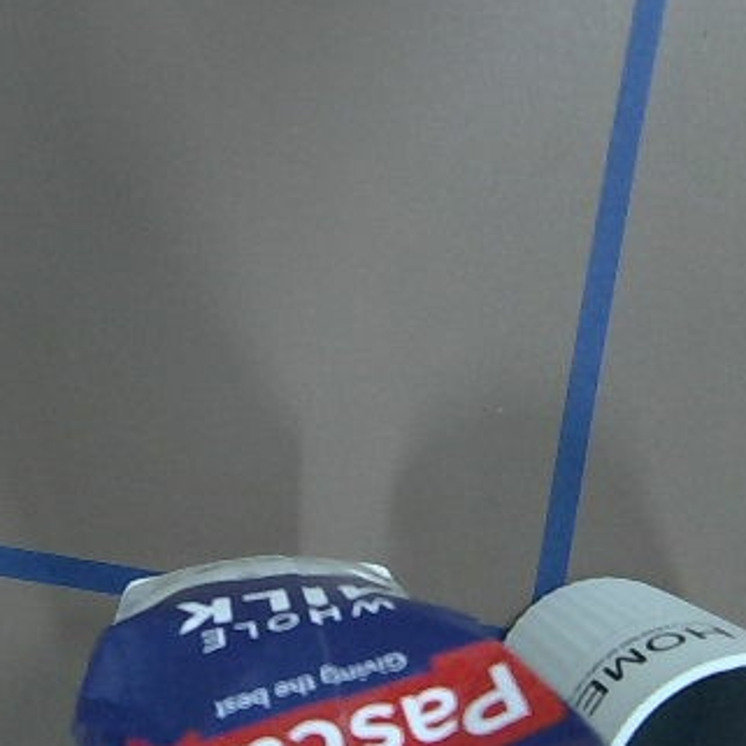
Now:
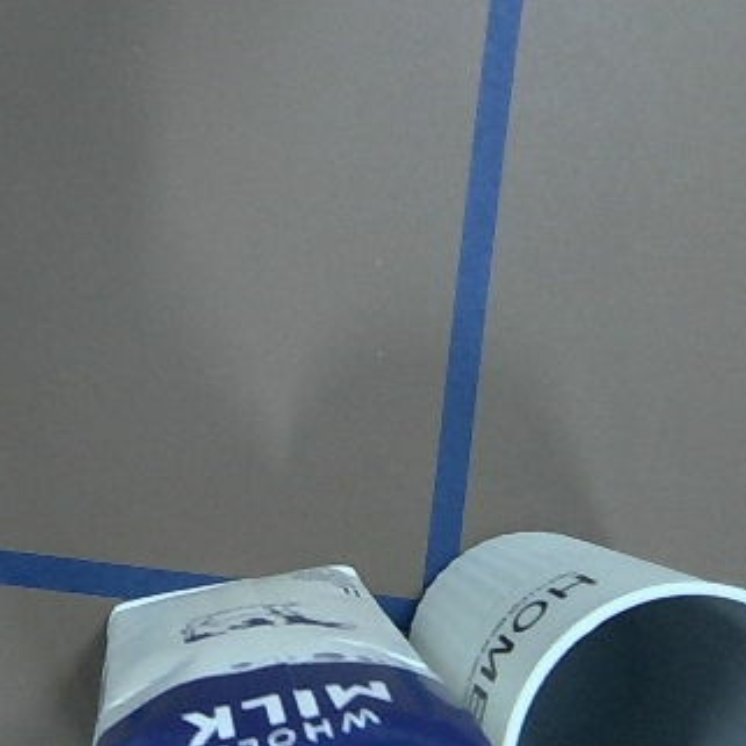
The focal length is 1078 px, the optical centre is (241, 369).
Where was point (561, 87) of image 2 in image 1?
[678, 173]
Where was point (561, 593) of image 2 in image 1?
[668, 644]
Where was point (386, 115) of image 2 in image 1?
[517, 193]
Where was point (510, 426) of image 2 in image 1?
[615, 478]
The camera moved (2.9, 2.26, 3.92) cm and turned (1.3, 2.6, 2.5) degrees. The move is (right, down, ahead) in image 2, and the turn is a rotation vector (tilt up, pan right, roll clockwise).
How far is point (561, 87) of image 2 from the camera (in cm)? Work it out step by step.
Match in image 1: (678, 173)
Lens distortion: small
Corrected for the turn = (678, 173) rotated by (-1.3, -2.6, -2.5) degrees = (612, 184)
Shift in y = 184 - 87 = 97 px
Pixels from centre = 184 - 369 = -185 px
Depth = (focal length * move down - pixels from centre * move ahead) / shift = (1078 * 2.26 - (-185) * 3.92) / 97 = (2436.28 - (-725.2)) / 97 = 3161.48 / 97 = 32.6 cm
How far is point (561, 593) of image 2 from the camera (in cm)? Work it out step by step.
Match in image 1: (668, 644)
Lens distortion: small
Corrected for the turn = (668, 644) rotated by (-1.3, -2.6, -2.5) degrees = (627, 648)
Shift in x = 627 - 561 = 66 px
Pixels from centre = 627 - 241 = 386 px
Depth = (focal length * move right - pixels from centre * move ahead) / shift = (1078 * 2.9 - 386 * 3.92) / 66 = (3126.2 - 1513.12) / 66 = 1613.08 / 66 = 24.4 cm
